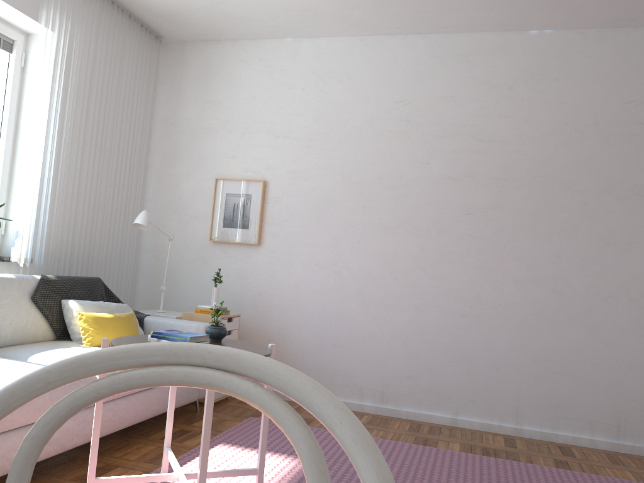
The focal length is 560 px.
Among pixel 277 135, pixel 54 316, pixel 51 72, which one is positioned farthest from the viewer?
pixel 277 135

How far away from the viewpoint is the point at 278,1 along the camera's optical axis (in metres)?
3.97

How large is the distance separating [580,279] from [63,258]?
11.7 ft

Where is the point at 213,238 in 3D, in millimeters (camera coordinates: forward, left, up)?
(4589, 893, 109)

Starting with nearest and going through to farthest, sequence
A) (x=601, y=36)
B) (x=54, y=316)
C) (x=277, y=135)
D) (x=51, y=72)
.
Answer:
(x=54, y=316) → (x=51, y=72) → (x=601, y=36) → (x=277, y=135)

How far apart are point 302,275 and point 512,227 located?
1620 millimetres

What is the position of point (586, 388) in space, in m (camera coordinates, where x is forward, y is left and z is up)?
(3.81, -1.81, -0.94)

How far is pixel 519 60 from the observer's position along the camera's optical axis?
407 centimetres

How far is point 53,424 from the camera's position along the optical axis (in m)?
0.46

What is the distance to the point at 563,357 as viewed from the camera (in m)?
3.86

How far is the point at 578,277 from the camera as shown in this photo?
3867mm

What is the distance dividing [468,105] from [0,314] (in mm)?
3358

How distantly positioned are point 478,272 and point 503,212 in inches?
18.3

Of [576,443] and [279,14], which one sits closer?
[576,443]

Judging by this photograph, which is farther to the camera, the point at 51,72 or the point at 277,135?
the point at 277,135

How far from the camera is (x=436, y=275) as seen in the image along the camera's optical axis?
13.5 ft

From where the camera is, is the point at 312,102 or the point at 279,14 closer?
the point at 279,14

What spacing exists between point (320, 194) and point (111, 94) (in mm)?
1744

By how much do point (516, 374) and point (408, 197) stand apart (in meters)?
1.49

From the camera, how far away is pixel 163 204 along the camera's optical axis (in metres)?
4.78

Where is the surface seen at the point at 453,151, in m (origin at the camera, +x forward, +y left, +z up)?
(4.16, -0.98, 0.75)

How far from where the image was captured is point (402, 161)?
425 cm

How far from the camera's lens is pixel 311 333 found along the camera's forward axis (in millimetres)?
4354
